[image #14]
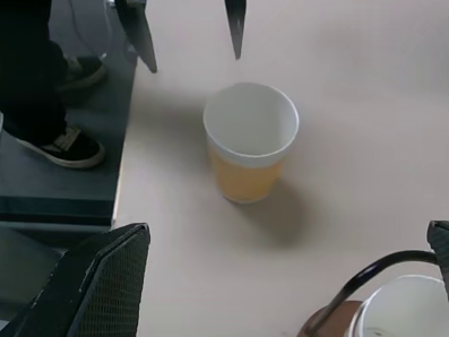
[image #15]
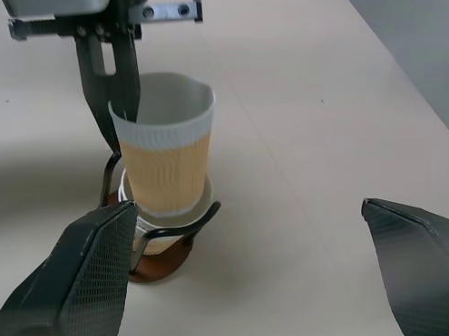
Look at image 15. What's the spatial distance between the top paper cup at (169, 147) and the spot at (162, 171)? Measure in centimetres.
2.4 centimetres.

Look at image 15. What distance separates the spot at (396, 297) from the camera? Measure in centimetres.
8.4 centimetres.

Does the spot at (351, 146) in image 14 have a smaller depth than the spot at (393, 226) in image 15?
No.

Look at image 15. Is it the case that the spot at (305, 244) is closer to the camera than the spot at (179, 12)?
No.

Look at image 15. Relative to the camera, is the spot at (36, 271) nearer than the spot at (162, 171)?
Yes.

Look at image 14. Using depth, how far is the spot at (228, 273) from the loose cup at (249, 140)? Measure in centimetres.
11.7 centimetres.

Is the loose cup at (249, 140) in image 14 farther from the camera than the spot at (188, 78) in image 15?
Yes.

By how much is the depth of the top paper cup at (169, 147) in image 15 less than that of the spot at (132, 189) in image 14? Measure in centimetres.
15.8 centimetres.

